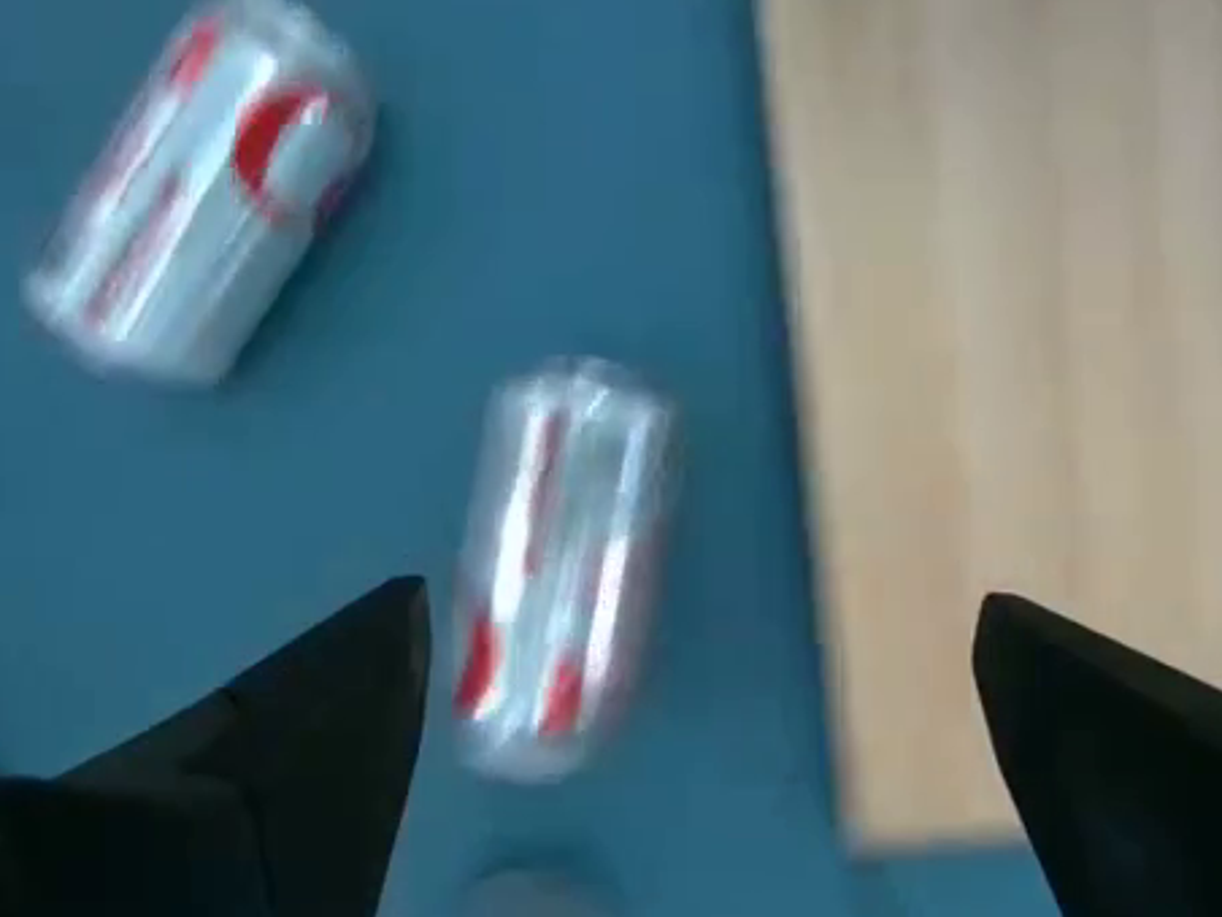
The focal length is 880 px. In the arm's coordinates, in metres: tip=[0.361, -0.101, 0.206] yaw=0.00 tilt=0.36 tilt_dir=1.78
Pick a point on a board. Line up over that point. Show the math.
Board: at (1112, 374)
Where the gripper would land: (703, 530)
Gap right in the image ≈ 0.121 m
Gap up in the image ≈ 0.050 m
Image right, in the arm's axes = (cos(yaw), sin(yaw)) = (cos(0.00), sin(0.00)) = (1.000, 0.000)
Image up, in the arm's axes = (-sin(yaw), cos(yaw)) = (0.000, 1.000)
Move = gap right × image right + gap up × image up = 0.121 × (1.000, 0.000) + 0.050 × (0.000, 1.000) = (0.121, 0.050) m
Goal = tip + move = (0.361, -0.101) + (0.121, 0.050) = (0.482, -0.051) m
Distance to move = √(0.121² + 0.050²) = 0.131 m
Lined up before moving (within 0.02 m)? 0.131 ≥ 0.02, so no
